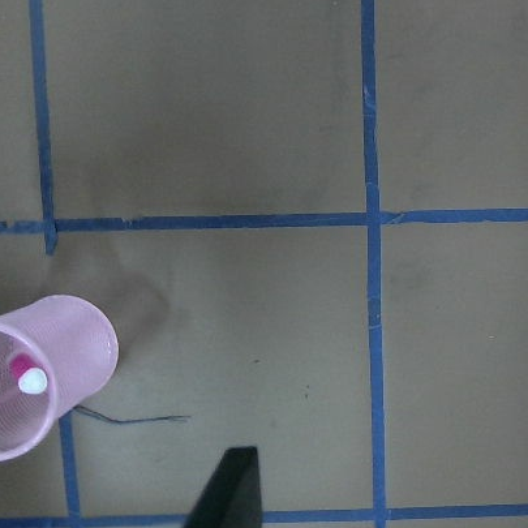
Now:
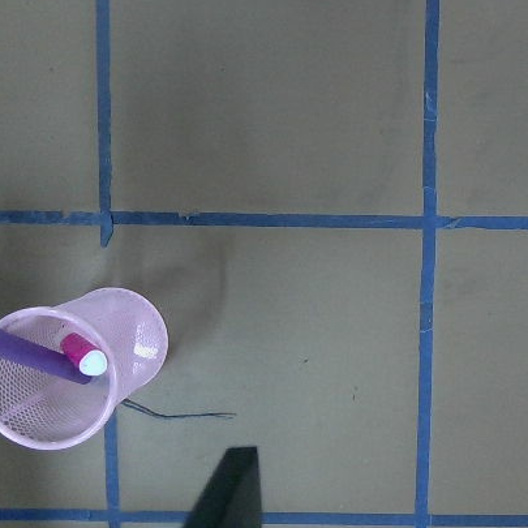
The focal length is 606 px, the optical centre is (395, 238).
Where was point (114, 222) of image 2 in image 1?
[58, 230]
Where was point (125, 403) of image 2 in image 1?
[79, 410]
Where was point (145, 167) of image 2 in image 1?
[86, 174]
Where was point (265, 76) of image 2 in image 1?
[202, 78]
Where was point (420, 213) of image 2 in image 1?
[363, 209]
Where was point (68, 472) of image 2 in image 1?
[25, 481]
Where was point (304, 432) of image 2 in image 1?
[258, 432]
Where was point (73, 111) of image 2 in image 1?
[11, 120]
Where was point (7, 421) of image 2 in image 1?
out of view
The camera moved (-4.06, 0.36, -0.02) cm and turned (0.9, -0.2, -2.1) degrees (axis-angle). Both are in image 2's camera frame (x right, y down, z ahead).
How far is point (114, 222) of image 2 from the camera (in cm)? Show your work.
In image 1: (58, 230)
Lens distortion: small
Corrected for the turn = (58, 230) rotated by (-0.9, 0.2, 2.1) degrees = (61, 227)
Disparity in x = 61 - 114 = -53 px
Pixels from centre = 61 - 395 = -334 px
Depth = (focal length * move right - pixels from centre * move ahead) / disparity = (606 * (-4.06) - (-334) * (-0.02)) / (-53) = (-2460.36 - 6.68) / (-53) = -2467.04 / (-53) = 46.5 cm
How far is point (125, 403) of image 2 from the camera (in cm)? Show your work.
In image 1: (79, 410)
Lens distortion: small
Corrected for the turn = (79, 410) rotated by (-0.9, 0.2, 2.1) degrees = (74, 408)
Disparity in x = 74 - 125 = -51 px
Pixels from centre = 74 - 395 = -321 px
Depth = (focal length * move right - pixels from centre * move ahead) / disparity = (606 * (-4.06) - (-321) * (-0.02)) / (-51) = (-2460.36 - 6.42) / (-51) = -2466.78 / (-51) = 48.4 cm
